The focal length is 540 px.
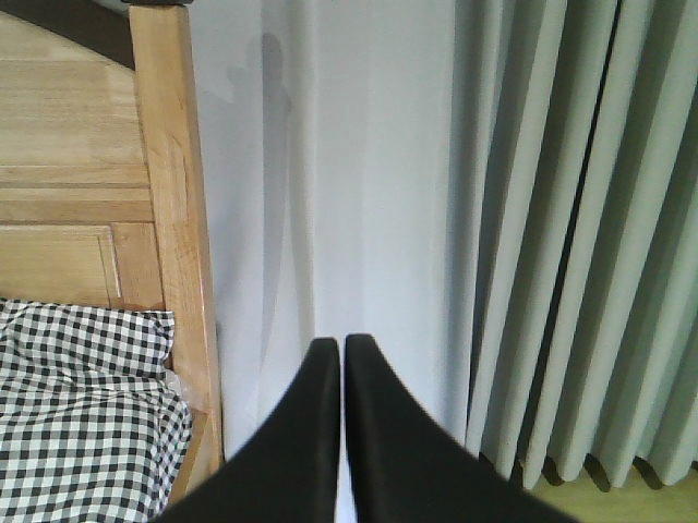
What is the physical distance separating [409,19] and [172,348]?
624 millimetres

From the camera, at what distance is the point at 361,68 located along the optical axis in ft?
2.701

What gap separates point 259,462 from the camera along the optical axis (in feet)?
0.235

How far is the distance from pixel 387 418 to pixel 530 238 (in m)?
1.055

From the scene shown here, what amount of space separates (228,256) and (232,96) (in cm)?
26.8

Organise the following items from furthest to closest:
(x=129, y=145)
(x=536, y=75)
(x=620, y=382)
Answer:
1. (x=620, y=382)
2. (x=536, y=75)
3. (x=129, y=145)

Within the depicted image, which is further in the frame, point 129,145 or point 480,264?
point 480,264

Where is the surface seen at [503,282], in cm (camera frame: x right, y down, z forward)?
(32.2, 8.7, 105.6)

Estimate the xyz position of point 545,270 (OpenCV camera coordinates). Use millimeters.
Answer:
(402, 63, 1050)

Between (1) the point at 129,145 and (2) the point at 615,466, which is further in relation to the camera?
(2) the point at 615,466

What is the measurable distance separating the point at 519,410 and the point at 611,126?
2.041ft

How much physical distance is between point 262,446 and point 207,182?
0.856 metres

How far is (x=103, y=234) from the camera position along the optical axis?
2.625 ft

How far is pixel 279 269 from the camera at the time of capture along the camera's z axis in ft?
3.083

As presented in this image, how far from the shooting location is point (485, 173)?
3.147ft

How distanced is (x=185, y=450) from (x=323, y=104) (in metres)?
0.553

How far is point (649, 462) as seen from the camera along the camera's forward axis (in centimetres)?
130.4

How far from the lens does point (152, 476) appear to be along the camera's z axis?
0.660 m

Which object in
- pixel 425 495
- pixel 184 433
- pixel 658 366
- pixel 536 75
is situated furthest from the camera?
pixel 658 366

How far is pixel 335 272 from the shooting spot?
0.885 metres

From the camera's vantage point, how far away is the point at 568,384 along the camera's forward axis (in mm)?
1221

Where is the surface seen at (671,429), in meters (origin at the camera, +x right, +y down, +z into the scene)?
(0.757, 0.435, 1.239)

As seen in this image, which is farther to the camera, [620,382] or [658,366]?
[620,382]
